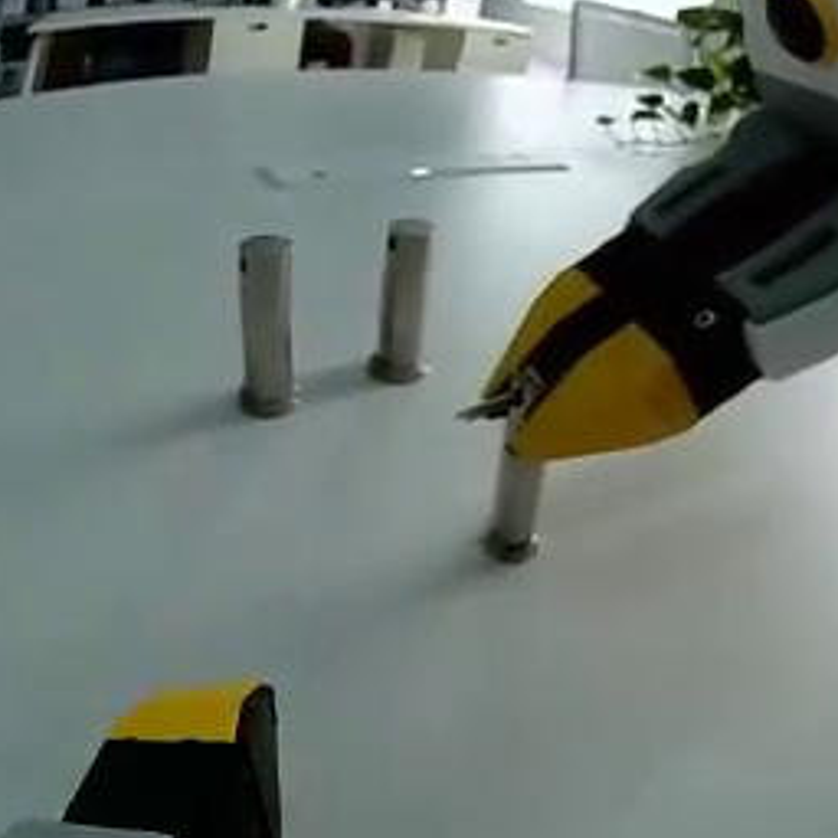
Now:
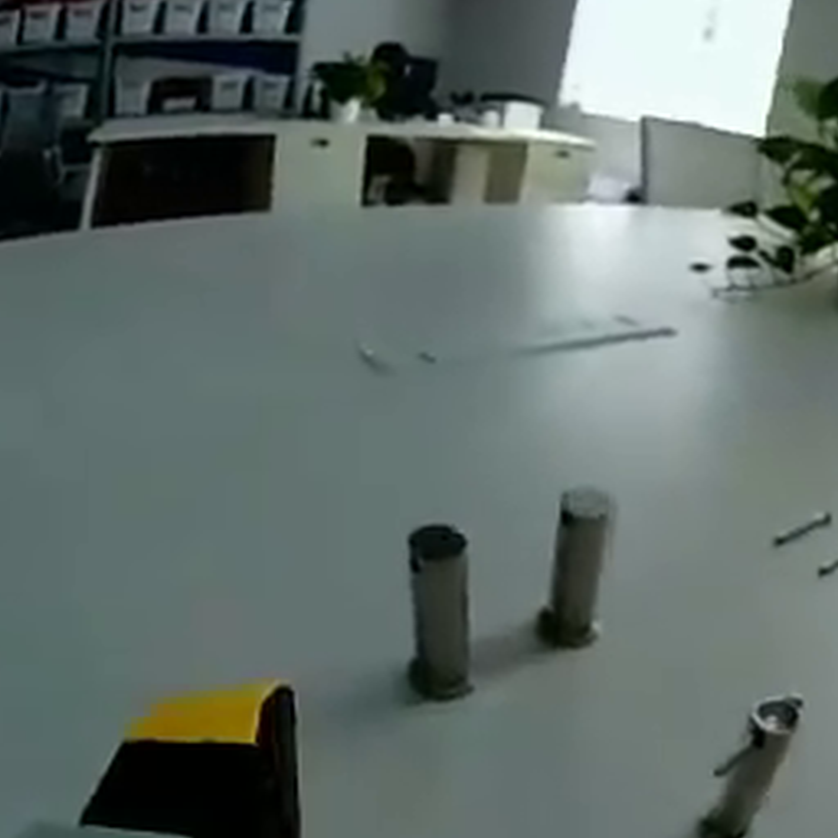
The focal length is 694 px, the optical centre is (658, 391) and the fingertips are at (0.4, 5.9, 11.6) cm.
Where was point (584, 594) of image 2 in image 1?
[409, 326]
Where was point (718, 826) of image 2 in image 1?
[499, 535]
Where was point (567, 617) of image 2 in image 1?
[394, 354]
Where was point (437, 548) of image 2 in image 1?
[261, 256]
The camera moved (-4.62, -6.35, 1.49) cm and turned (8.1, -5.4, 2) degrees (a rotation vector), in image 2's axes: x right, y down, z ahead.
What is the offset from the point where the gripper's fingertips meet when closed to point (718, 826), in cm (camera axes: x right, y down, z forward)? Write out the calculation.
Same point in image 1: (499, 535)
Lens distortion: too large to triangulate
Depth by eye: about 18.6 cm
Right of the camera: about 1.9 cm
Down from the camera: about 13.6 cm
From the fingertips = (right, down, depth) - fingertips = (1.9, 13.6, 18.6) - (0.4, 5.9, 11.6) = (1.5, 7.7, 7.0) cm
Is that point where the fingertips would close? no
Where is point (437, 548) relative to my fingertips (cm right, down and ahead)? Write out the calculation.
Same point in image 1: (261, 256)
Lens distortion: too large to triangulate
Depth by eye: about 20.7 cm
Right of the camera: about -7.0 cm
Down from the camera: about 4.9 cm
From the fingertips = (right, down, depth) - fingertips = (-7.0, 4.9, 20.7) - (0.4, 5.9, 11.6) = (-7.4, -1.0, 9.1) cm
Is that point where the fingertips would close? no
